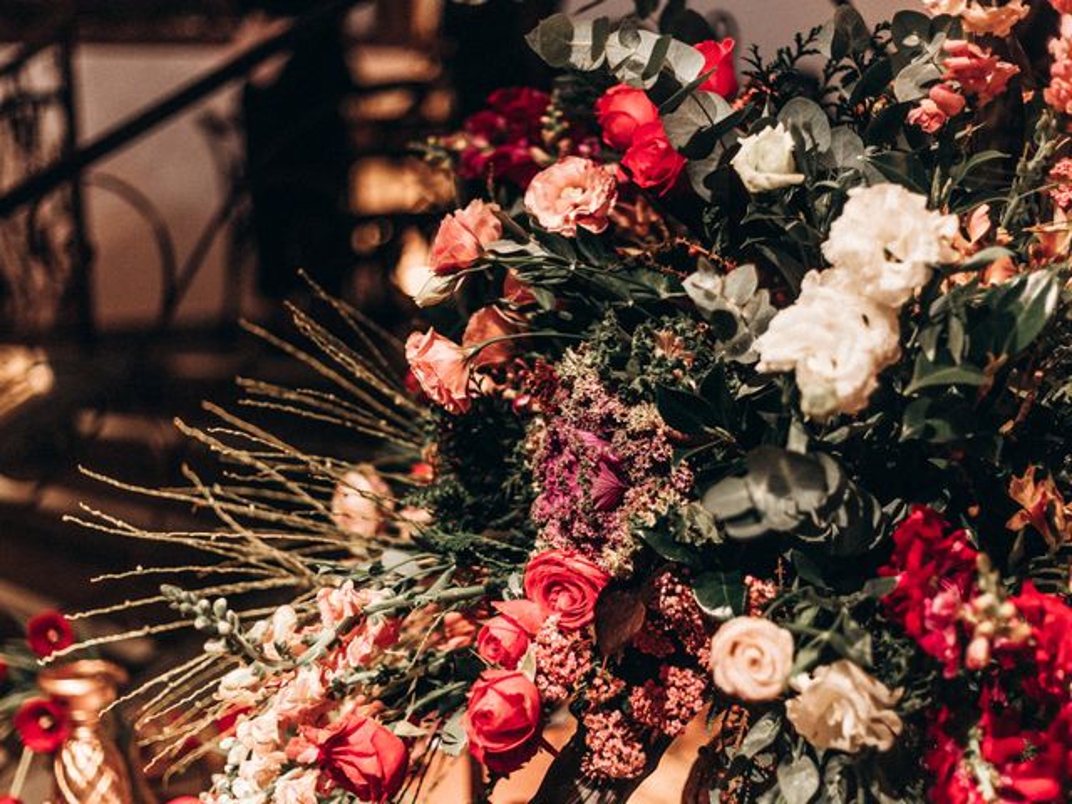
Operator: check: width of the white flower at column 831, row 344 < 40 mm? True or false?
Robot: false
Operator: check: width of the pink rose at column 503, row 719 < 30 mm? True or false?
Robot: false
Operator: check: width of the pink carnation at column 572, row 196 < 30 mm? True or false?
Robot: false
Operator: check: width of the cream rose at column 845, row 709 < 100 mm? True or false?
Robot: true
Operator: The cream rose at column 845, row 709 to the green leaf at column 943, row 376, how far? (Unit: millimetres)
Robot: 192 mm
